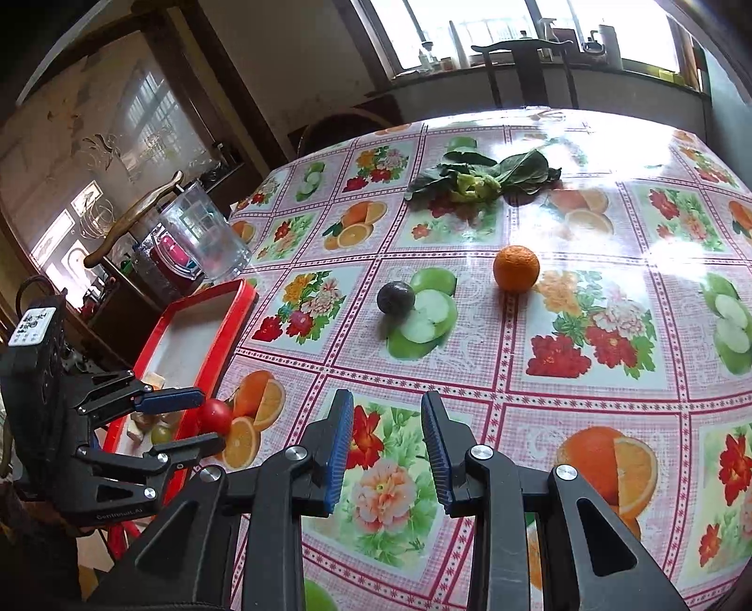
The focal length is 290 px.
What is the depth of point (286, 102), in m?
1.35
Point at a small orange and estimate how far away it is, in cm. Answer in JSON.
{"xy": [515, 266], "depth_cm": 17.8}
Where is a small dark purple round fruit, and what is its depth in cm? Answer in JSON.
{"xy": [395, 300], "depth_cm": 20.9}
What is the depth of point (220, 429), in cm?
19.8
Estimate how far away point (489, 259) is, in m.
0.22
